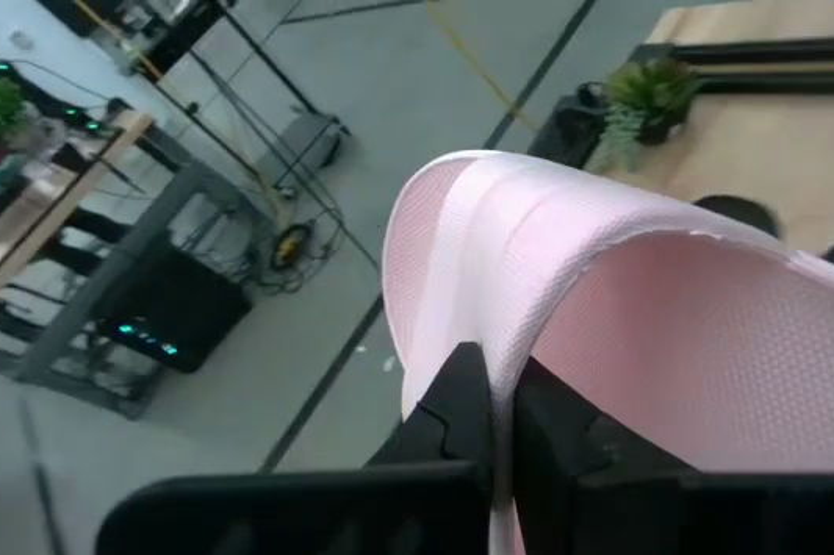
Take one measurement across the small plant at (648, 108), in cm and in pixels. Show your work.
Real span ≈ 10.0 cm
Opposite edges: (613, 74), (669, 129)
Apparent span = sqrt((669 - 613)^2 + (129 - 74)^2) = 78 px
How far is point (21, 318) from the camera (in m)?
2.35
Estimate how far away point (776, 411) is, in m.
0.12
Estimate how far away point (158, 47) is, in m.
2.23
